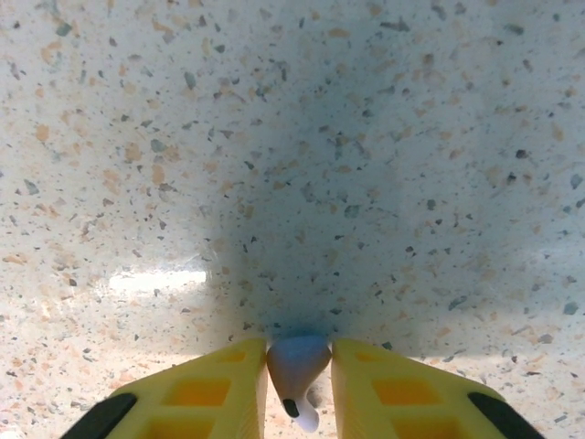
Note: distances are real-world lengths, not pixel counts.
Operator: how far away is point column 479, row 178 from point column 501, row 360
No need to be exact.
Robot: 2 inches
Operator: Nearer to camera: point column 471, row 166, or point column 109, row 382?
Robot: point column 471, row 166
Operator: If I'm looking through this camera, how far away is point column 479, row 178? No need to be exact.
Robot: 3 inches
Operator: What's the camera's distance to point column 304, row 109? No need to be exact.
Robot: 3 inches
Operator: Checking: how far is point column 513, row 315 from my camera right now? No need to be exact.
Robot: 4 inches
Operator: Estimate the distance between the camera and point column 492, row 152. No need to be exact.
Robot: 3 inches
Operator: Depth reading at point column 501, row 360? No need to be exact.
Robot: 4 inches
